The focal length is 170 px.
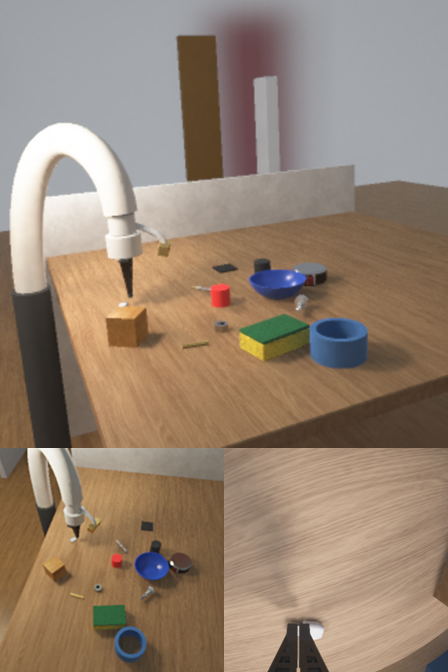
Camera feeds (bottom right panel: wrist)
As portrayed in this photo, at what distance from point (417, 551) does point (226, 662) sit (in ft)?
0.749

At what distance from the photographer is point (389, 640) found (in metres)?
0.172

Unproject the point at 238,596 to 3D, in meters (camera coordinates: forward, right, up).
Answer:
(0.114, -0.076, -0.031)

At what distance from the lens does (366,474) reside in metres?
0.112

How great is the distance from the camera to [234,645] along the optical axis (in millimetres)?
127

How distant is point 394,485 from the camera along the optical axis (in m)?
0.120

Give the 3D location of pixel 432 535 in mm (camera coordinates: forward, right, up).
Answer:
(144, 96, 22)

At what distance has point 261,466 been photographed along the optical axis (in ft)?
0.300

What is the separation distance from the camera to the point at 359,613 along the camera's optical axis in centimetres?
14.7

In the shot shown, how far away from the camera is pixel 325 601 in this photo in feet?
0.437

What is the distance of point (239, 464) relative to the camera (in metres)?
0.086

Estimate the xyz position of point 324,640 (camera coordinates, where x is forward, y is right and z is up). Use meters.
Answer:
(0.147, -0.008, -0.077)

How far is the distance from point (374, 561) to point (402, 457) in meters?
0.091

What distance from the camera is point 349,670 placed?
17.4cm
